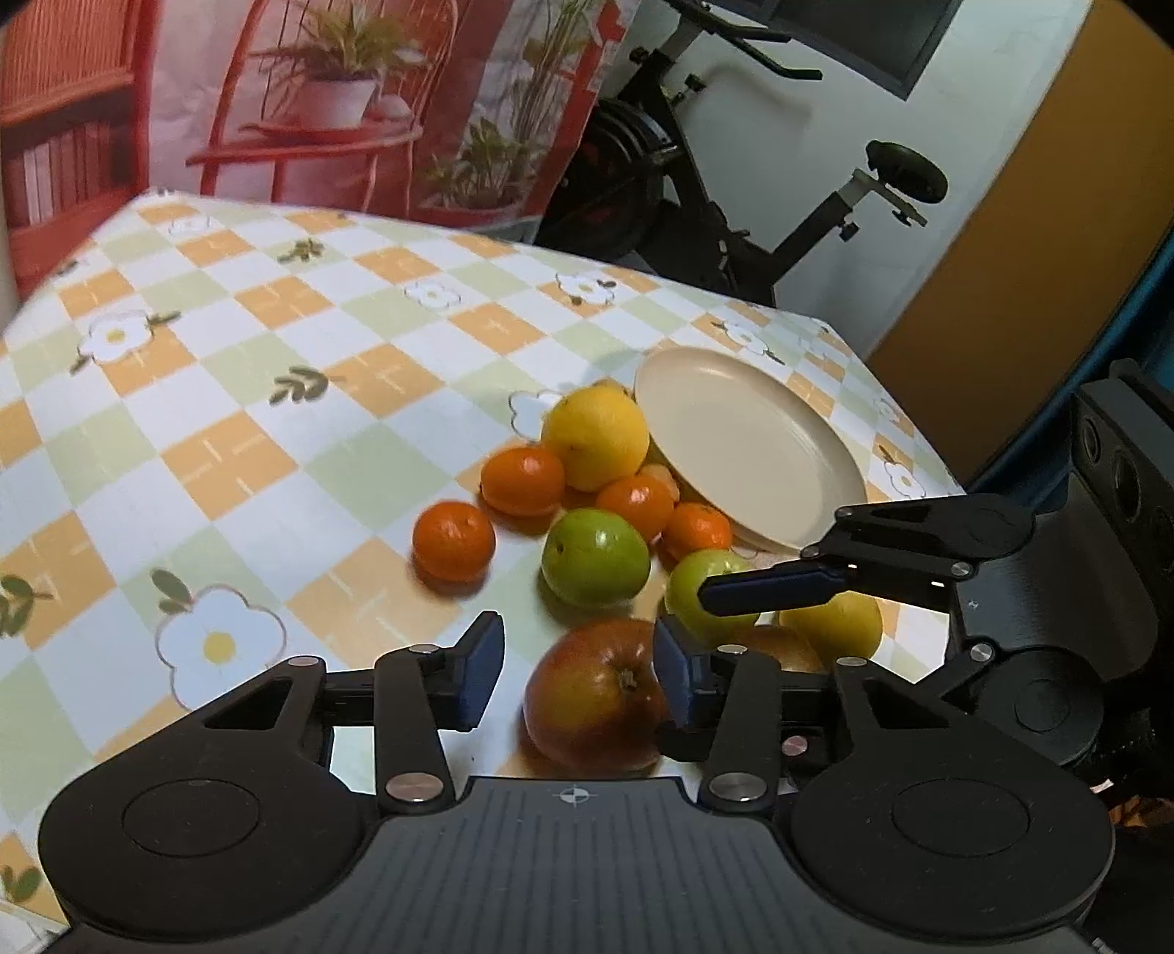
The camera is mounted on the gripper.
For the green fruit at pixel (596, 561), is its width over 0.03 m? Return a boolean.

true

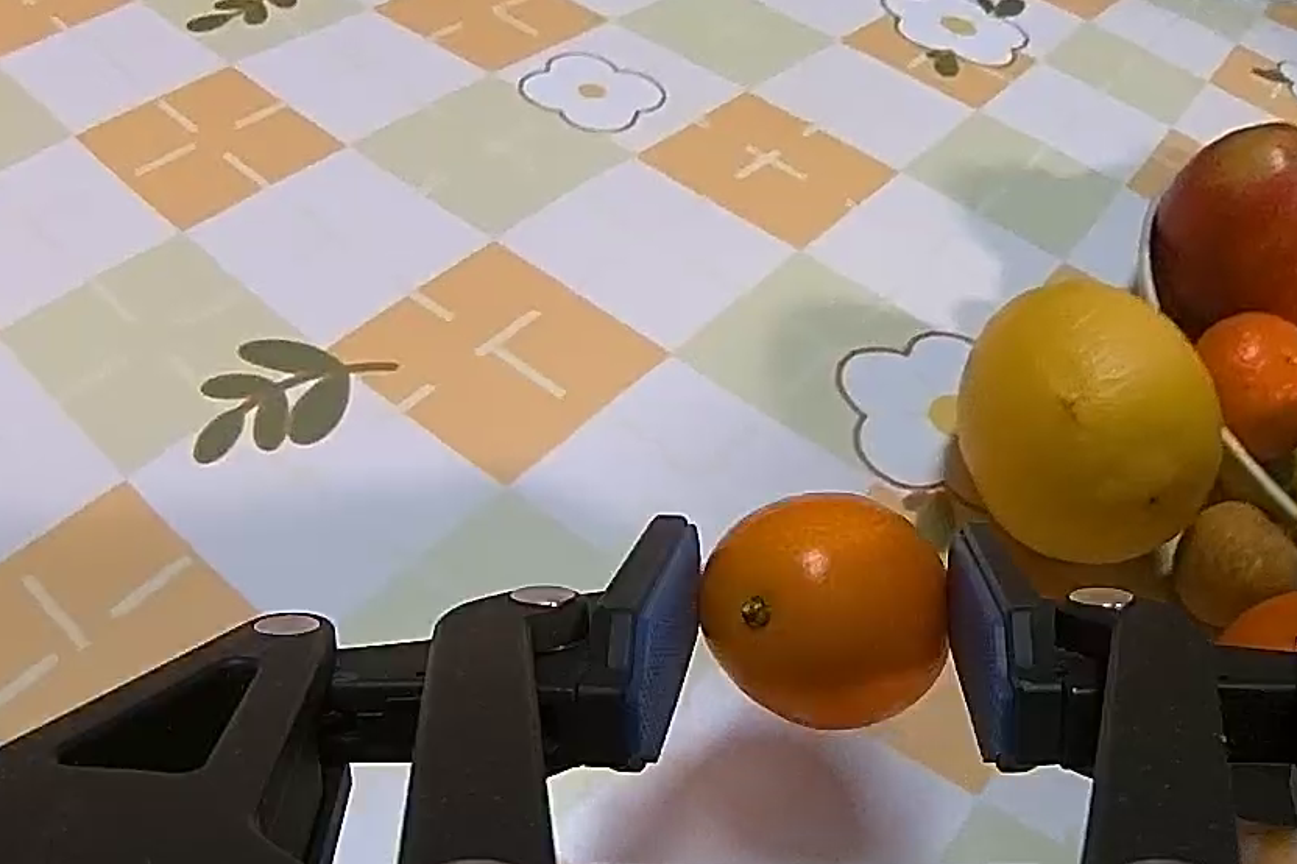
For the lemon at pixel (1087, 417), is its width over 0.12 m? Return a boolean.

false

